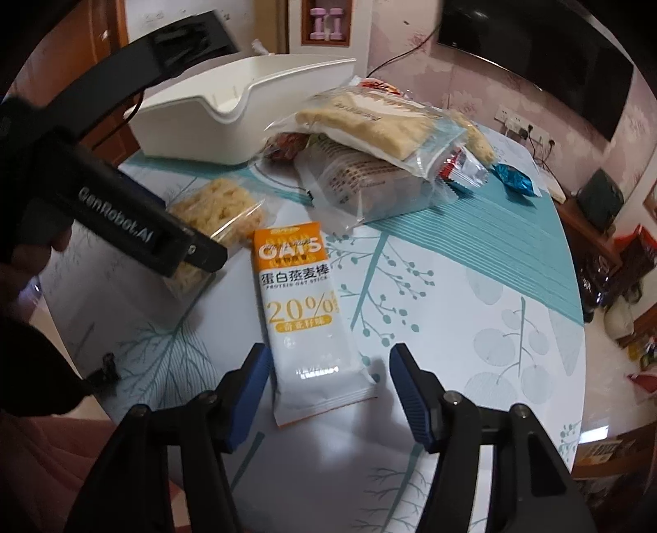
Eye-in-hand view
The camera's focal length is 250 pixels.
the spot at column 426, row 101 vs the blue wrapped sweet at column 515, row 180 nearer: the blue wrapped sweet at column 515, row 180
the spot at column 402, row 87 z-depth: 1035mm
depth at the spot at column 261, row 300: 156mm
